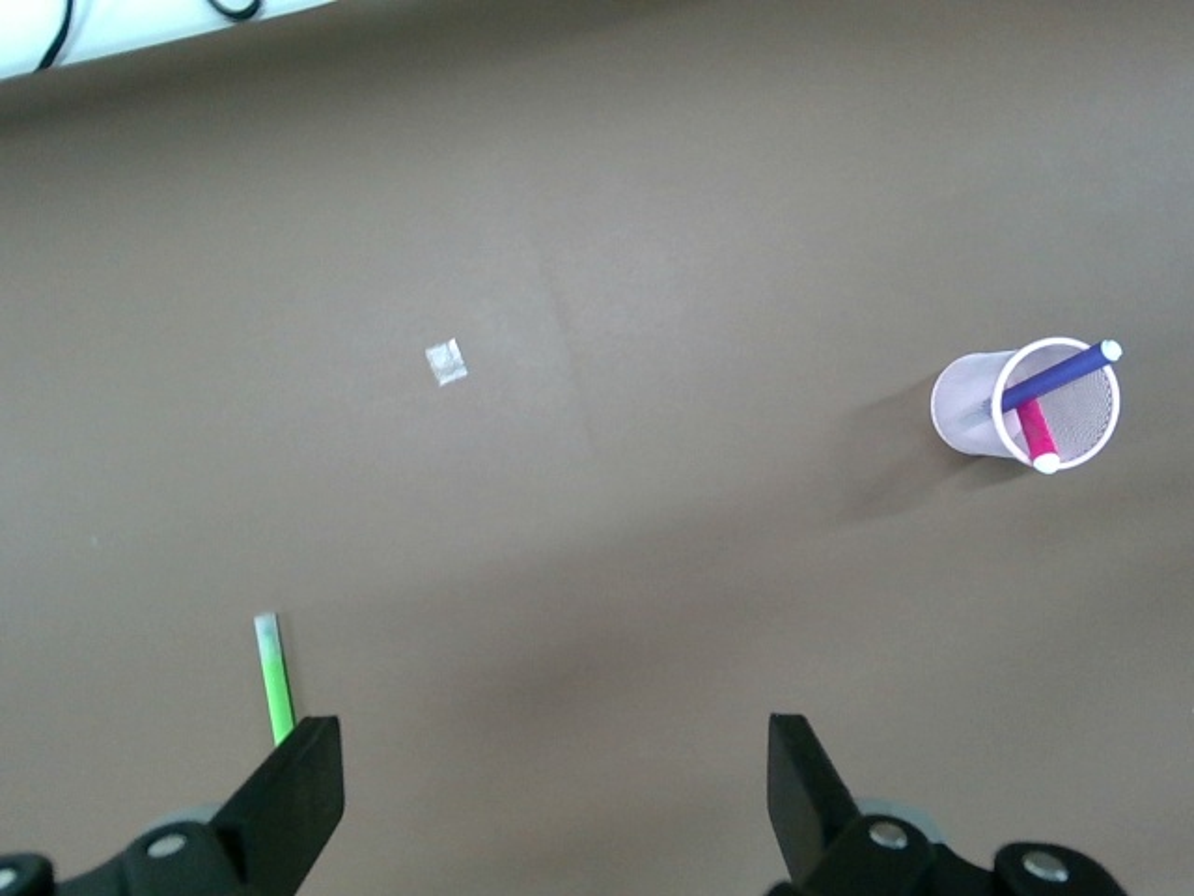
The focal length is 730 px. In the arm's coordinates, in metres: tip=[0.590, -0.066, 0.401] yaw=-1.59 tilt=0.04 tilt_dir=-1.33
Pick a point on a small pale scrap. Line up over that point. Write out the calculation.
Small pale scrap: pixel (443, 363)
Spot straight below the gripper: (571, 495)
Gap right in the picture: about -0.097 m
Gap up in the picture: about 0.105 m
Picture right, in the arm's axes = (cos(yaw), sin(yaw)) = (cos(-1.59), sin(-1.59)) = (-0.019, -1.000)
Picture up, in the arm's axes = (-sin(yaw), cos(yaw)) = (1.000, -0.019)
Move = gap right * picture right + gap up * picture up = -0.097 * (-0.019, -1.000) + 0.105 * (1.000, -0.019) = (0.107, 0.095) m
Target = tip + move = (0.590, -0.066) + (0.107, 0.095) = (0.697, 0.029) m
Length of the move = sqrt(0.107^2 + 0.095^2) = 0.143 m
Lined up already (within 0.02 m)? 0.143 >= 0.02, so no
